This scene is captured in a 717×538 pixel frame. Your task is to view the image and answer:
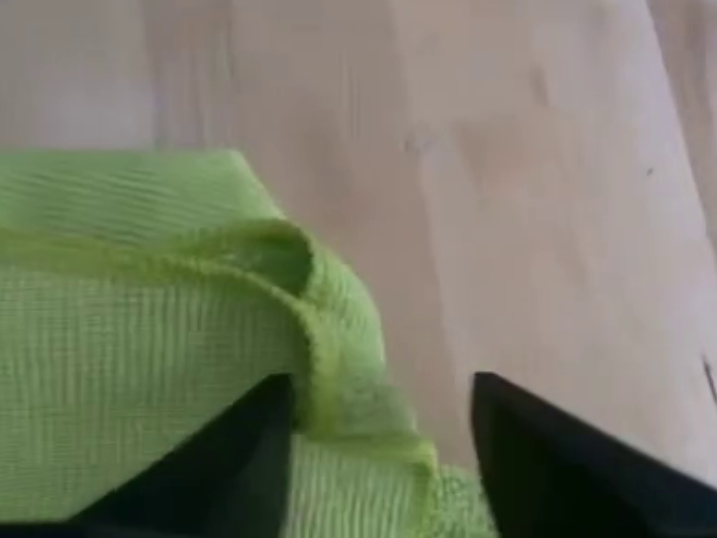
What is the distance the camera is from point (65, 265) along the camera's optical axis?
0.116m

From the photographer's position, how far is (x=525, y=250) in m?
0.165

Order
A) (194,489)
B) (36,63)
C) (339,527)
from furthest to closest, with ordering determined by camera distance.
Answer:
1. (36,63)
2. (339,527)
3. (194,489)

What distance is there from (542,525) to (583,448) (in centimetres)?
1.2

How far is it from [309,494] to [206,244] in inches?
2.11

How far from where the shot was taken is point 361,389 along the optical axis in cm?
12.1

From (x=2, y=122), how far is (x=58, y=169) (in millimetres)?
33

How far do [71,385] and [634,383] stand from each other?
0.459 feet

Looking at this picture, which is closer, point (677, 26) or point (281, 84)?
point (281, 84)

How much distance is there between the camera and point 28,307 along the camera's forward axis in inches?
4.46

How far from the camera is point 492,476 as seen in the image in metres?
0.093

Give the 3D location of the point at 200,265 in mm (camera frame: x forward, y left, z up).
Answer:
(119, 32, 1)

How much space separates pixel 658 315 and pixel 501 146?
6.5cm

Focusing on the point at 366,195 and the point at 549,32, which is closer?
the point at 366,195

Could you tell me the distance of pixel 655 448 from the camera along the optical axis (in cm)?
15.9

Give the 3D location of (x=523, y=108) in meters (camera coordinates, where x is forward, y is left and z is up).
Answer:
(0.177, -0.047, 0.046)

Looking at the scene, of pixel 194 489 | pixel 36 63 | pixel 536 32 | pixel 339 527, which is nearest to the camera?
pixel 194 489

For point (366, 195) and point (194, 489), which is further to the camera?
point (366, 195)

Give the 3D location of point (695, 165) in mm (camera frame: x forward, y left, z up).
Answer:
(187, -102, 31)

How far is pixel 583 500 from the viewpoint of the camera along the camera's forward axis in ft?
0.222

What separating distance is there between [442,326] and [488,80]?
0.074m

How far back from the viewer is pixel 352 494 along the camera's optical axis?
112mm

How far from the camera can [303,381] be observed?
4.60 inches
